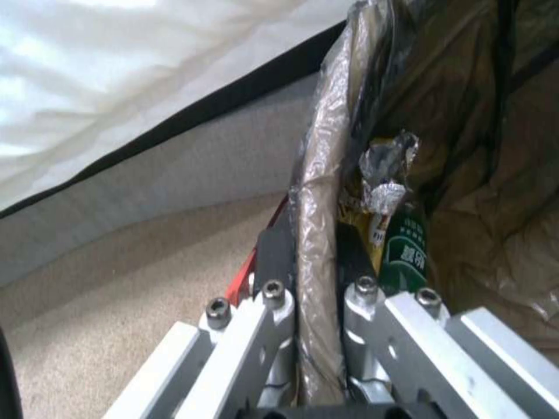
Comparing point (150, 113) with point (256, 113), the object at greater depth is point (256, 113).
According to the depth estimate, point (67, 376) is 46.5 centimeters from the camera.
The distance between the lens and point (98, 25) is 23.4 centimeters.
